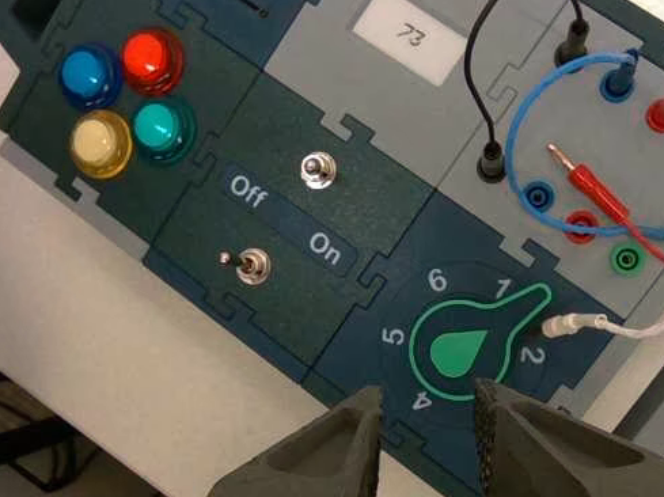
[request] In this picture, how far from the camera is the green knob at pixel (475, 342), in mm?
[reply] 237 mm
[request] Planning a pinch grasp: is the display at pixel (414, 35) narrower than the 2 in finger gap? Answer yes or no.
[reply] Yes
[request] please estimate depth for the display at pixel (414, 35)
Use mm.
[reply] 258 mm
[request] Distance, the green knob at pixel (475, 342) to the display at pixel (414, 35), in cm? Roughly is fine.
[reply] 14 cm
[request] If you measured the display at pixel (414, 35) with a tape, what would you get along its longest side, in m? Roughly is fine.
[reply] 0.05 m
